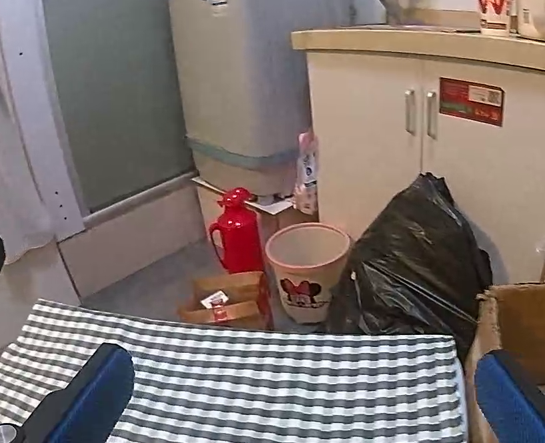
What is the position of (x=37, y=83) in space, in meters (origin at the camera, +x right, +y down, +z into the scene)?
(-0.750, -0.434, 1.104)

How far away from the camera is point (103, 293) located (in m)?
1.457

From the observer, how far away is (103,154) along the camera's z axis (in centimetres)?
135.1

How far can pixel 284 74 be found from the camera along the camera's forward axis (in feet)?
3.654

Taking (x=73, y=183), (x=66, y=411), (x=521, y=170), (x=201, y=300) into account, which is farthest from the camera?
(x=73, y=183)

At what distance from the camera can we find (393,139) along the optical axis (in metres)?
0.923

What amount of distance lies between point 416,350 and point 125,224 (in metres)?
1.281

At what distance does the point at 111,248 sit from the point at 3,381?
1.077 m

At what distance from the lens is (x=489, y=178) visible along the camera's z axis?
30.18 inches

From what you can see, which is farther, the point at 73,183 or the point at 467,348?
the point at 73,183

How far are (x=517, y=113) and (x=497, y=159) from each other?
0.110 m

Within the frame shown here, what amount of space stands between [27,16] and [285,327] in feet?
4.118

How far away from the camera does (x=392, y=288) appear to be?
2.819 ft

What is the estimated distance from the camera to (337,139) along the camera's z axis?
3.486 ft

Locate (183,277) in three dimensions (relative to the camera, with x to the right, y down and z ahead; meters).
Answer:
(-0.327, 0.205, 1.483)

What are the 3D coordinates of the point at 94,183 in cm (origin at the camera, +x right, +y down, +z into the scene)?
(-63.1, -13.6, 136.1)

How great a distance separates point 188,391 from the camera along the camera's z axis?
406mm

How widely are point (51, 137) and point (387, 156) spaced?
3.398 ft

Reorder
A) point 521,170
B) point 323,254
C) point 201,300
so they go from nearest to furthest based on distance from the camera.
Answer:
1. point 521,170
2. point 201,300
3. point 323,254

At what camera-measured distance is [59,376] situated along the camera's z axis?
1.413 ft

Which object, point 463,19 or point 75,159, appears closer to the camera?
point 463,19

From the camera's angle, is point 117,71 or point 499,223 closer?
point 499,223

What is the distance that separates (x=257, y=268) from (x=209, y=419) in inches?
35.74
